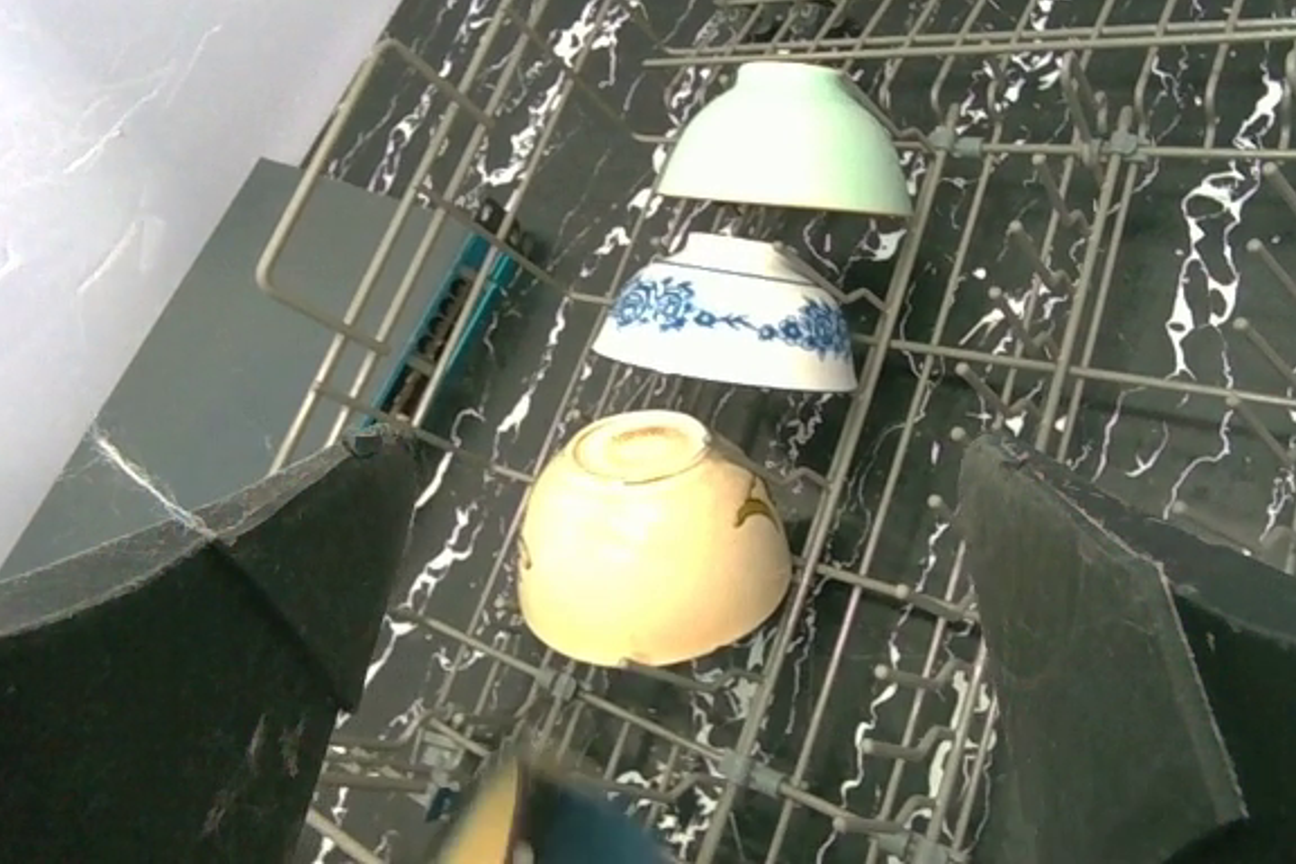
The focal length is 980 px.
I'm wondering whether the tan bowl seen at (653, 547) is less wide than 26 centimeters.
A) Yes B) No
A)
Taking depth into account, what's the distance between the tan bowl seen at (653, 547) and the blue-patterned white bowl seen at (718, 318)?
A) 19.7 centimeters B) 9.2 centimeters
B)
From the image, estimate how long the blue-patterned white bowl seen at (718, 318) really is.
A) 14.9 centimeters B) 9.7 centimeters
B)
